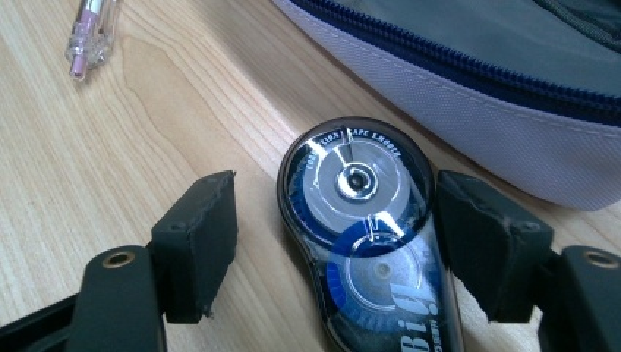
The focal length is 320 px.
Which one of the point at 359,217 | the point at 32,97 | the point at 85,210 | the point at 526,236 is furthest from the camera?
the point at 32,97

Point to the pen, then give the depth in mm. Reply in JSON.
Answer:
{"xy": [91, 33], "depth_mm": 143}

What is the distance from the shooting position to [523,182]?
0.094 metres

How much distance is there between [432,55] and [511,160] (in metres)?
0.038

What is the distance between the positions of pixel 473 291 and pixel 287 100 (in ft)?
0.311

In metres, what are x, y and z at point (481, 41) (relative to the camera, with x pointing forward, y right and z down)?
(0.130, 0.071, -0.055)

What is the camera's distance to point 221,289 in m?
0.101

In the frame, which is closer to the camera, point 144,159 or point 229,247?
point 229,247

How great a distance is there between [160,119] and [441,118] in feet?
0.352

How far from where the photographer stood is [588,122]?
0.073m

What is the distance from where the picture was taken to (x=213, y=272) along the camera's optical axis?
0.074m

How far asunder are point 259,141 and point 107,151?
2.40 inches

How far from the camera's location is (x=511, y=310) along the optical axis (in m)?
0.067

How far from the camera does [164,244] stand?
6.3 cm

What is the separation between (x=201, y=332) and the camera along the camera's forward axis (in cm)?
9.5

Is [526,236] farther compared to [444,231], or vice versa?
[444,231]

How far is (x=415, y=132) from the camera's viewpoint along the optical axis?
12.3cm

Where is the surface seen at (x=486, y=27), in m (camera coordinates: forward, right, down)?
(0.134, 0.075, -0.063)

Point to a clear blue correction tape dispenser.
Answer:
(359, 242)
